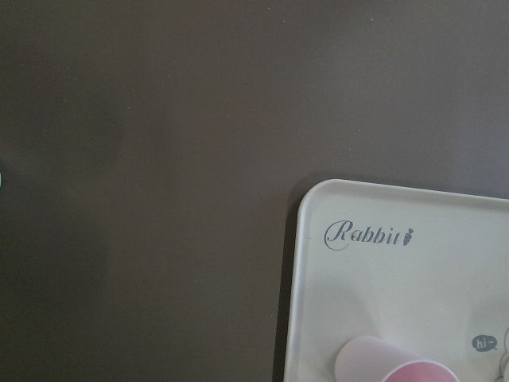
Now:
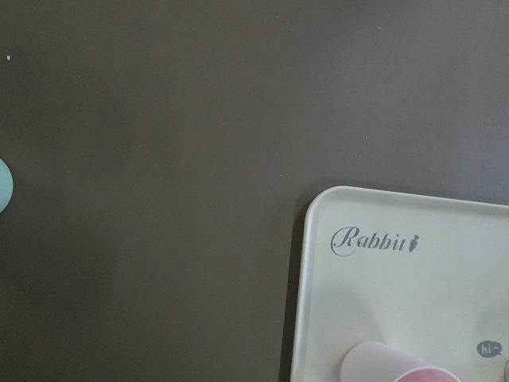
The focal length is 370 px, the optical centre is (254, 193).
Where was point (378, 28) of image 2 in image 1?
[372, 20]
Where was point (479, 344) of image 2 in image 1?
[474, 339]
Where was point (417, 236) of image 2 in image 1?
[411, 230]
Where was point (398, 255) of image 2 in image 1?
[392, 248]
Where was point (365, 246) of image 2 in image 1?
[359, 240]
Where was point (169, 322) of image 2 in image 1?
[161, 317]
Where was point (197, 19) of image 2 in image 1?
[188, 11]
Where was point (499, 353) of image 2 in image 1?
[495, 347]
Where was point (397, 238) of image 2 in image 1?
[391, 232]
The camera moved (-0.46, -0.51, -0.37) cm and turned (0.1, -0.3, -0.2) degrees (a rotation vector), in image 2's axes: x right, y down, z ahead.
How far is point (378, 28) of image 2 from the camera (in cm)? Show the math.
In image 1: (372, 20)
Lens distortion: small
Corrected for the turn = (372, 20) rotated by (-0.1, 0.3, 0.2) degrees = (375, 21)
Disparity in y = 21 - 28 = -7 px, too small to triangulate
Estimated depth ~ 35.6 cm
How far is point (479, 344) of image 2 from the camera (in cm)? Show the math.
In image 1: (474, 339)
Lens distortion: small
Corrected for the turn = (474, 339) rotated by (-0.1, 0.3, 0.2) degrees = (476, 341)
Disparity in x = 476 - 479 = -3 px, too small to triangulate
Estimated depth ~ 36.0 cm
